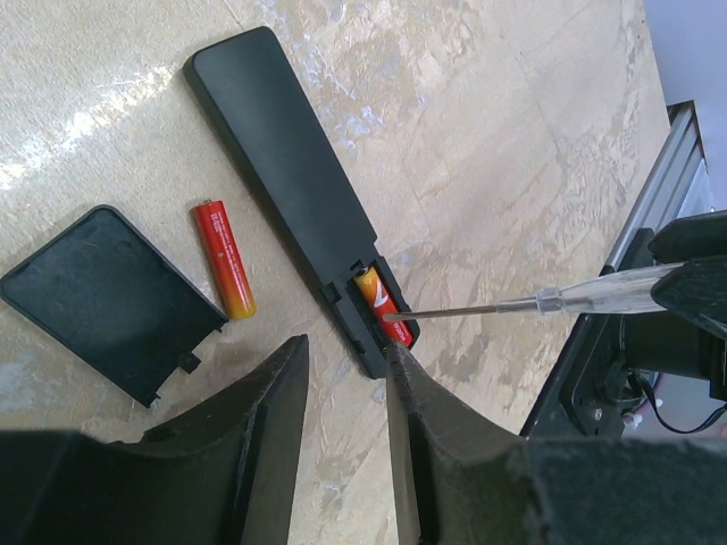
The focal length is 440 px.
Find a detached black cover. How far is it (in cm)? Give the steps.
Pixel: (99, 288)
Endpoints: (49, 243), (174, 367)
Size in the image = √((174 − 49)² + (367 − 243)²) = 176 px
Real size ≈ 5.4 cm
Depth = focal length × real size / size in the image = 440 × 5.4 / 176 = 13.5 cm
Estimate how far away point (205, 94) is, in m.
0.15
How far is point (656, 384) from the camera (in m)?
0.45
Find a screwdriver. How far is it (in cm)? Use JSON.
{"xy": [621, 292], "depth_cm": 13.0}
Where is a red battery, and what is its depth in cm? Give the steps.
Pixel: (210, 216)
Endpoints: (206, 201), (243, 318)
Size in the image = √((243 − 206)² + (318 − 201)²) = 123 px
Real size ≈ 4.3 cm
Depth = focal length × real size / size in the image = 440 × 4.3 / 123 = 15.4 cm
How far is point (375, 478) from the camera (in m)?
0.22
